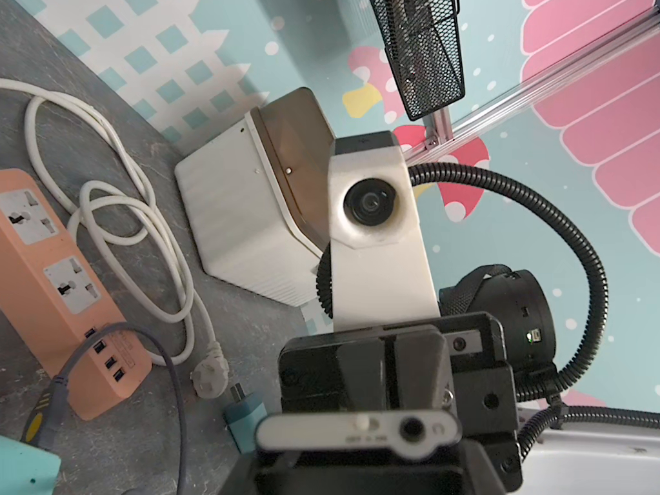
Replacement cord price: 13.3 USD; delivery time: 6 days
Could you figure out which of the spot at x=291, y=210 and the orange power strip at x=30, y=275 is farther away? Answer in a sentence.
Answer: Of the spot at x=291, y=210 and the orange power strip at x=30, y=275, the more distant from the viewpoint is the spot at x=291, y=210.
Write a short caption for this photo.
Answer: A robot arm with a camera stands near a bin and a coiled cable against a colorful patterned backdrop.
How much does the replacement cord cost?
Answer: 13.3 USD
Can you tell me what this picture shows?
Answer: It shows a white and black robot arm with ribbed black cabling, a white bin with a brown lid, an orange power strip and a white cord on a grey surface, with a pastel patterned wall behind.
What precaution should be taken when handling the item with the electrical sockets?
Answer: Keep it dry and unplug it first.
